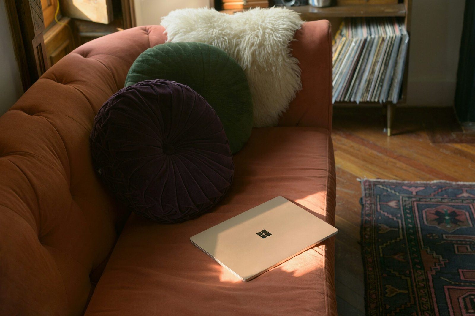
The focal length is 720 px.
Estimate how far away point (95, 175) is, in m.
1.926
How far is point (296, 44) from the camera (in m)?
2.374
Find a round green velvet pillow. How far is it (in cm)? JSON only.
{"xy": [203, 81], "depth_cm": 217.7}
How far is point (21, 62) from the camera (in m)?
2.064
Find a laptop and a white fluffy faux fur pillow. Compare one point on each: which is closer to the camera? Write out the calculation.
Laptop: at (262, 237), depth: about 188.8 cm
White fluffy faux fur pillow: at (249, 50), depth: about 229.2 cm
Comparison: 188.8 < 229.2
Answer: laptop
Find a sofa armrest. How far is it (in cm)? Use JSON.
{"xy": [312, 77], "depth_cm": 239.4}
